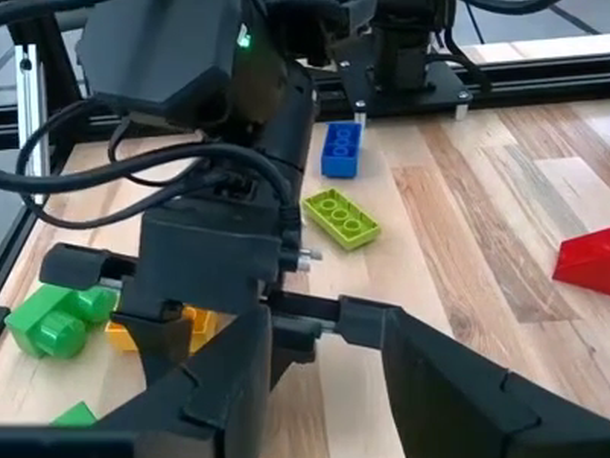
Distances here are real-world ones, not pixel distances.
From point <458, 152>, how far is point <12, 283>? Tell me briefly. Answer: The distance is about 406 mm.
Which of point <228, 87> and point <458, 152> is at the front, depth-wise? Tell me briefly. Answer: The closer one is point <228, 87>.
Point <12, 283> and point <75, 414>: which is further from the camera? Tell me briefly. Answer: Point <12, 283>, it's more distant.
